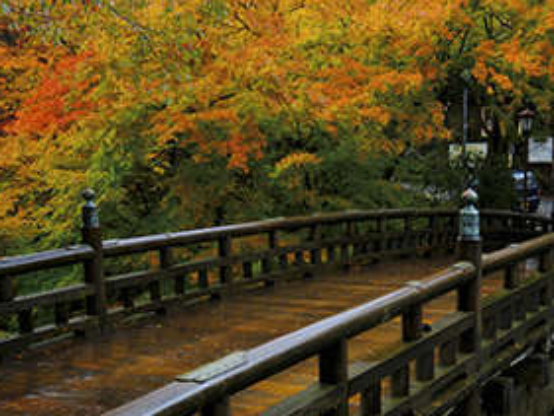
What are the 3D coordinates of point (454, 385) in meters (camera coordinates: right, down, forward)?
(1.36, 1.36, 5.18)

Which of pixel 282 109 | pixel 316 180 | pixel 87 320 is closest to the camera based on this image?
pixel 87 320

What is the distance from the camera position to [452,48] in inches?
649

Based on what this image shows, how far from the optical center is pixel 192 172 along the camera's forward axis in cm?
1304

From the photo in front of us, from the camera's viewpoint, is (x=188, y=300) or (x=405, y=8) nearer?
(x=188, y=300)

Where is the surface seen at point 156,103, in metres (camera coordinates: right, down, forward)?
(-1.86, -1.64, 11.69)

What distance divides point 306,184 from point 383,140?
1.90 metres

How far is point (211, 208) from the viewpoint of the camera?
43.5ft

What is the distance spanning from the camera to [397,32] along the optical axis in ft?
42.6

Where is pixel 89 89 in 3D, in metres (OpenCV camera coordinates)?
(-3.45, -2.20, 14.03)

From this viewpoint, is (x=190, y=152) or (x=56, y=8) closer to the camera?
(x=56, y=8)

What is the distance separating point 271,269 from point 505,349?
173 inches

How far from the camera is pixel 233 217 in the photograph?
13.7m

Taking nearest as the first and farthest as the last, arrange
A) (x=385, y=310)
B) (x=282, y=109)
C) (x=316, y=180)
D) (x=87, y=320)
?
(x=385, y=310)
(x=87, y=320)
(x=282, y=109)
(x=316, y=180)

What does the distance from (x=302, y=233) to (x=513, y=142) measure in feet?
32.0

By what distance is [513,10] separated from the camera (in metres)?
15.6

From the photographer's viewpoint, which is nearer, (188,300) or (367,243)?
(188,300)

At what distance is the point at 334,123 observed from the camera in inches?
516

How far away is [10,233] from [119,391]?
7616 mm

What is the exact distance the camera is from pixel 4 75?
15557 mm

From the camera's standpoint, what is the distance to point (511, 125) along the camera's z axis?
64.4 feet

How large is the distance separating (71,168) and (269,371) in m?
10.3

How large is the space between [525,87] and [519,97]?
0.28m
